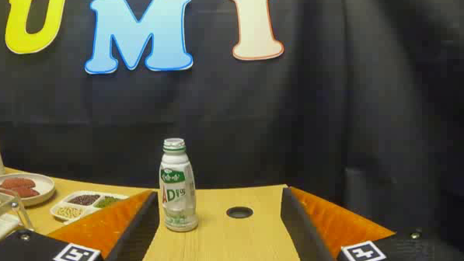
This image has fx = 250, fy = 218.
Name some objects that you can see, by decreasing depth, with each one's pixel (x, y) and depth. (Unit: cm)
1. white divided tray: [66, 211], 39.3 cm
2. white green bottle: [177, 191], 38.9 cm

